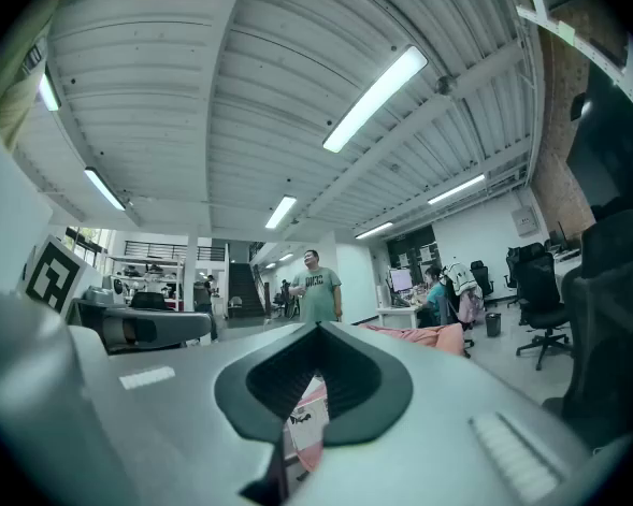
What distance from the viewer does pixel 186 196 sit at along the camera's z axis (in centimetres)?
238.0

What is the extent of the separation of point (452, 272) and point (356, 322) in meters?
3.166

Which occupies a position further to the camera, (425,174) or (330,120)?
(425,174)

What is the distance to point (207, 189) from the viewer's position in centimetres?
220.0

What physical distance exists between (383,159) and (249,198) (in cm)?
234.9

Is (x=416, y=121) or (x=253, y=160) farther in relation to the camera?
(x=253, y=160)

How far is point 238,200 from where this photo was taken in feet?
9.129

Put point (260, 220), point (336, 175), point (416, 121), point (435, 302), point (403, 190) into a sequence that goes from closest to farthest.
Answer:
point (416, 121) → point (435, 302) → point (336, 175) → point (403, 190) → point (260, 220)

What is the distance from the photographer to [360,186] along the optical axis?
276.9 cm

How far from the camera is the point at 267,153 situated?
185.0 cm

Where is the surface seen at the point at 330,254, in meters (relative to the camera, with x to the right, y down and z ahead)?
(0.397, 0.032, 4.632)

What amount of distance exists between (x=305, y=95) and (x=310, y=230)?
3532 mm

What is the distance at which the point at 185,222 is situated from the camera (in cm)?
332.8

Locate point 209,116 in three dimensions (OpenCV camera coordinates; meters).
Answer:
(-1.060, -1.310, 1.120)

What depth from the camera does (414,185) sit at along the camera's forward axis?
277.0 cm

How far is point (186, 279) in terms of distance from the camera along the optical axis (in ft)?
10.560

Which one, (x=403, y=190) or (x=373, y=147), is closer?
(x=373, y=147)

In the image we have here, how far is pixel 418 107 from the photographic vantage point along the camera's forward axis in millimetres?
1236

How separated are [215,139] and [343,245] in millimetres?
3872

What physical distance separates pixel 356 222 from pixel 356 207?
0.923m

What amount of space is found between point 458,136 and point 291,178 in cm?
261.5

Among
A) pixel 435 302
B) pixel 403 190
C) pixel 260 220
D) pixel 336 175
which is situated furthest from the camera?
pixel 260 220

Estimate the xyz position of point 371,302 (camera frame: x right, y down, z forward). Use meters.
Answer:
(1.632, 1.495, 4.652)
